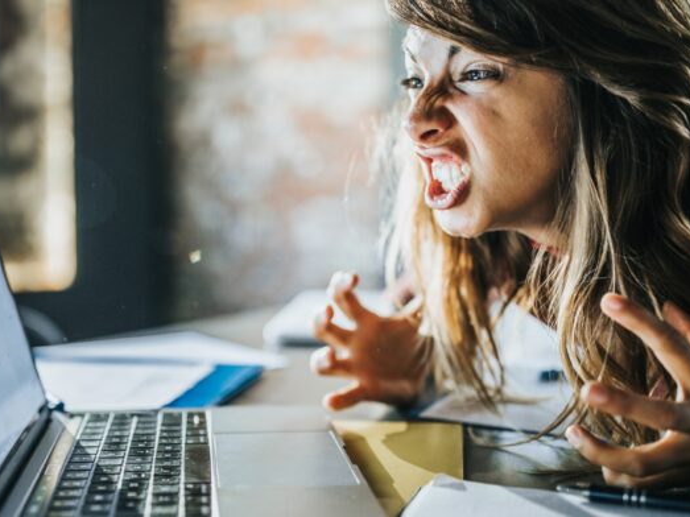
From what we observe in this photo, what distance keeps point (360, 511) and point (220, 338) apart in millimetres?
894

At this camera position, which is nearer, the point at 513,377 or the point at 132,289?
the point at 513,377

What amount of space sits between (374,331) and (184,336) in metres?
0.48

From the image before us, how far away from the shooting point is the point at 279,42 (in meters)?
3.10

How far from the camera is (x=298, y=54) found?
10.1 ft

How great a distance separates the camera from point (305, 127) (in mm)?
3065

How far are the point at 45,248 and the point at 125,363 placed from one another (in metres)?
2.13

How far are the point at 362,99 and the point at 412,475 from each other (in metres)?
2.45

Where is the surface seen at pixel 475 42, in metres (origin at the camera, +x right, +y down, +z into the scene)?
(0.13, -0.21, 0.81)

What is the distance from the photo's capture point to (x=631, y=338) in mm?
817

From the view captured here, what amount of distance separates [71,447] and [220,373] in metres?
0.38

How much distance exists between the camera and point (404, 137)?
1.08 metres

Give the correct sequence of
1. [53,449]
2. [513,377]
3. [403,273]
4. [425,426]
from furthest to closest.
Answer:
[403,273]
[513,377]
[425,426]
[53,449]

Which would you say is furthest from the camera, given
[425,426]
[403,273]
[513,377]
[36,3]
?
[36,3]

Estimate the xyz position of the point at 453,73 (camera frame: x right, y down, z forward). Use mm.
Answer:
(113, -194, 856)

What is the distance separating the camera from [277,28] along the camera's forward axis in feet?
10.2

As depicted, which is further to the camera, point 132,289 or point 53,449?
point 132,289

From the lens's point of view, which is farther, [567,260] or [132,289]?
[132,289]

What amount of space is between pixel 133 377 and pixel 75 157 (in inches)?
91.4

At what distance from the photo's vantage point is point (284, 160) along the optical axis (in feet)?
10.1

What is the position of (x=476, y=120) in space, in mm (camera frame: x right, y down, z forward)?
(136, -143, 847)

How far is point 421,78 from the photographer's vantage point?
36.1 inches

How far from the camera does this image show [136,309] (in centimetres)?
342
